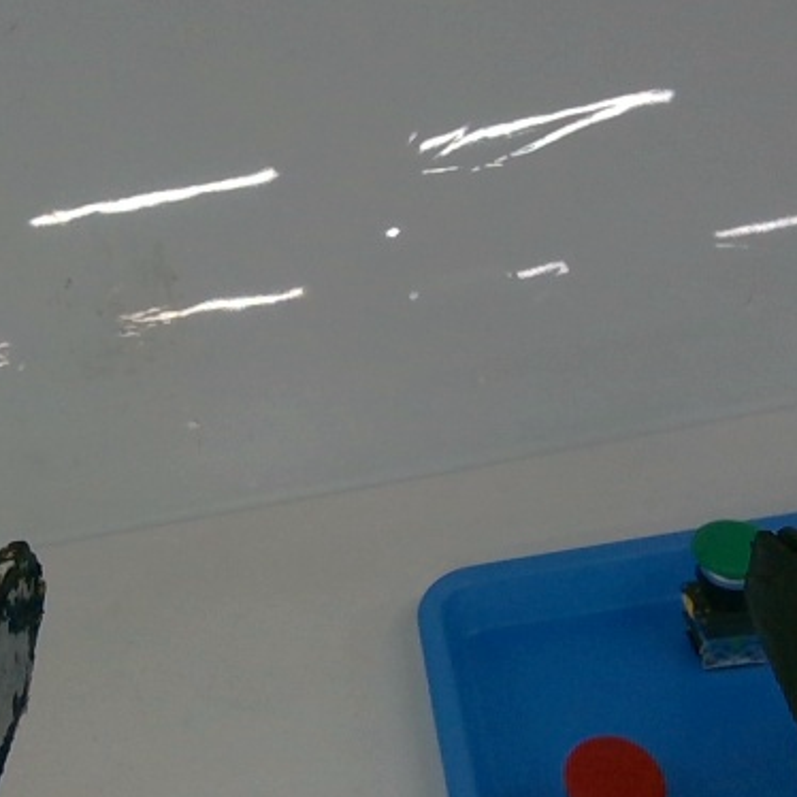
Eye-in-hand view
Sliding the camera sideways to get the shallow blue tray @ [555, 651] out of the shot quickest, which way should it move, left or right? left
Pushing a blind up over this picture from the bottom, which disappears first: the green button @ [721, 546] or the red button @ [616, 785]? the red button
Seen from the camera, would moving leftward make the gripper's sideways miss of the green button @ [721, 546] worse? yes
If the gripper needs to reach the green button @ [721, 546], does it go left or right from the camera's viewpoint? right
